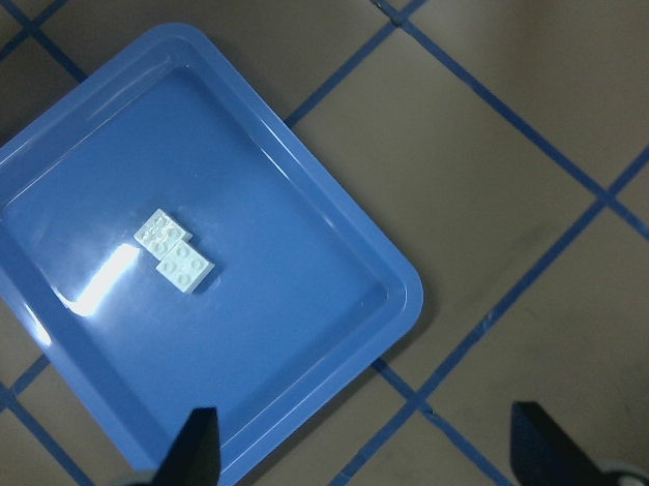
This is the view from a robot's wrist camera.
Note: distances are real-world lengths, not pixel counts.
distance from the spot at pixel x=370, y=397 to the spot at pixel x=137, y=246 is roughly 23.7 centimetres
The z-distance from the camera to the spot at pixel x=269, y=81 is 43.3 centimetres.
Measured in 3D, the distance from the spot at pixel x=583, y=236 to the spot at pixel x=179, y=169 is 35.2 centimetres.
From the lens, the spot at pixel x=583, y=236 is about 40.6 centimetres away.
Measured from the camera, the spot at pixel x=124, y=382 is 40.4 centimetres away.
Judging by eye, the spot at pixel x=137, y=246 is 41.8 centimetres from the camera.
